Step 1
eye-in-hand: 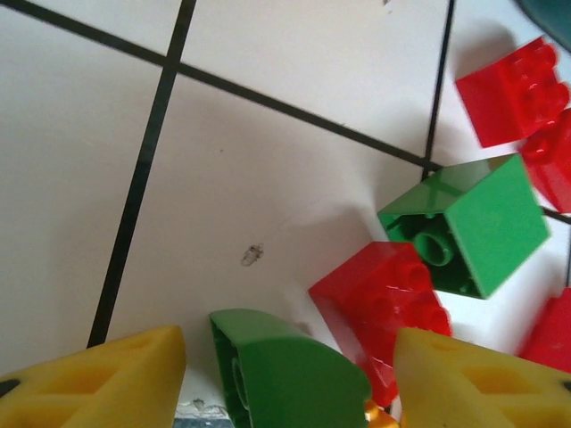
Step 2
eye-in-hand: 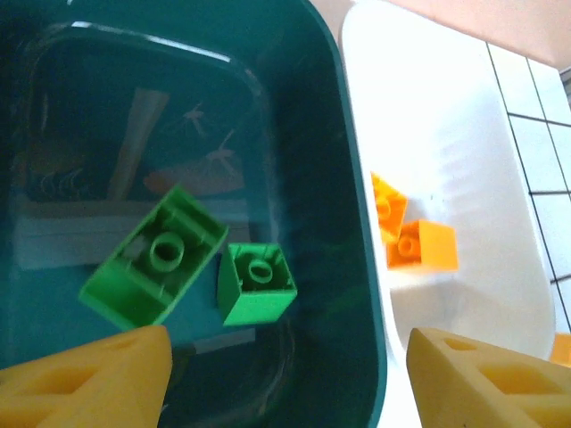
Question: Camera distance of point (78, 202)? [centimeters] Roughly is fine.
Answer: About 17cm

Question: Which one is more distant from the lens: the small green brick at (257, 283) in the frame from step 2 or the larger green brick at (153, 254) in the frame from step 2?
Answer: The small green brick

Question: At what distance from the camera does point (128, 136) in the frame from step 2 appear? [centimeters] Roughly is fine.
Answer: About 19cm

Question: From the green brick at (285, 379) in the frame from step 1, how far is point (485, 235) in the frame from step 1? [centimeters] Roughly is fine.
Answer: About 7cm

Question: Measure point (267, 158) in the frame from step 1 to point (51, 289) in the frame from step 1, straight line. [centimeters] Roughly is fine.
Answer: About 7cm

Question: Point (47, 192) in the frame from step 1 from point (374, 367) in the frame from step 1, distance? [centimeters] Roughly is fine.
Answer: About 10cm

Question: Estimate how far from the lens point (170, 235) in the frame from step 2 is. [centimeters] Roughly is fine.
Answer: About 15cm

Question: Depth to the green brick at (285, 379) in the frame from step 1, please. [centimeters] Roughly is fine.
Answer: About 8cm

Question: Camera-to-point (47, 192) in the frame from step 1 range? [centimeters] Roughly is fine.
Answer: About 9cm

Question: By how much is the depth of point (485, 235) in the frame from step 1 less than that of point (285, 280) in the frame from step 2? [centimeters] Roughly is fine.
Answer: 7cm

